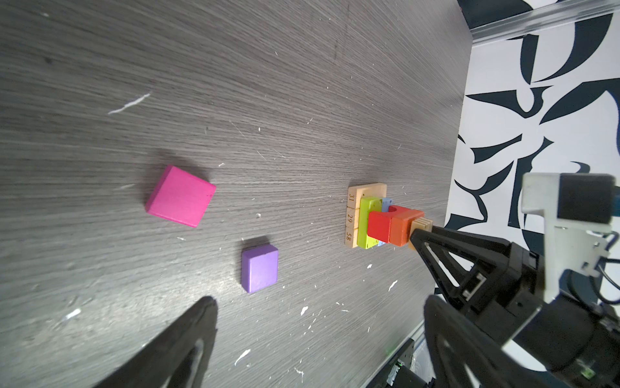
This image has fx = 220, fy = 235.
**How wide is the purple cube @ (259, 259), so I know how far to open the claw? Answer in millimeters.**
31

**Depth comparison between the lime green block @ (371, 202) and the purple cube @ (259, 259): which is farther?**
lime green block

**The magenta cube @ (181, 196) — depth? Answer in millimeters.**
137

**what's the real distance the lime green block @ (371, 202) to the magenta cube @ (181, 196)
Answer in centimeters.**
20.6

